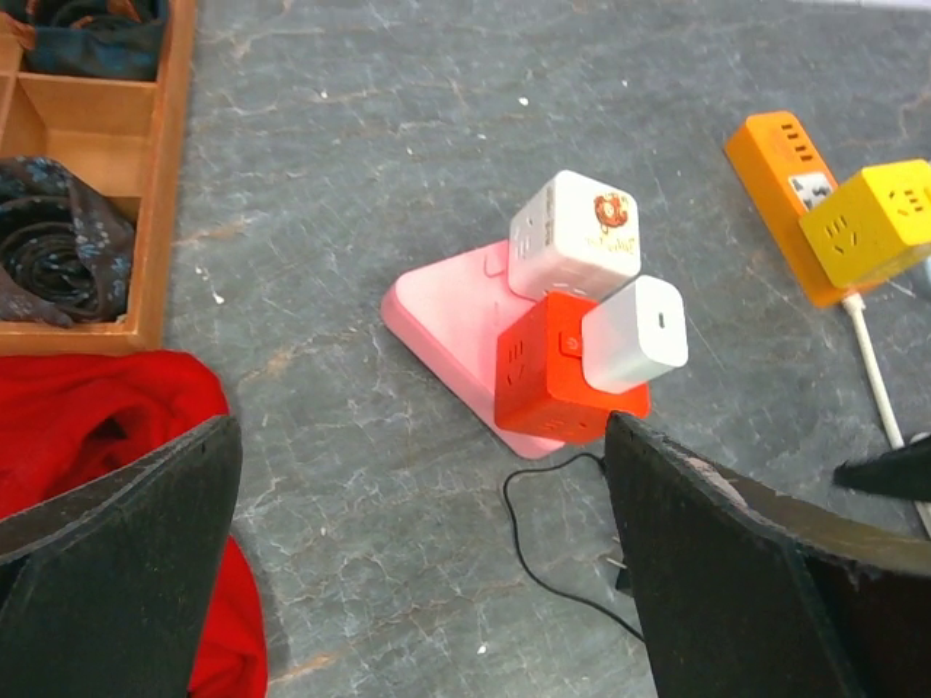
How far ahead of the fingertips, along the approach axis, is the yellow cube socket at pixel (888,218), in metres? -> 0.229 metres forward.
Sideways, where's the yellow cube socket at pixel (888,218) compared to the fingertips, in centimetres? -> My estimate is 29.1 centimetres to the right.
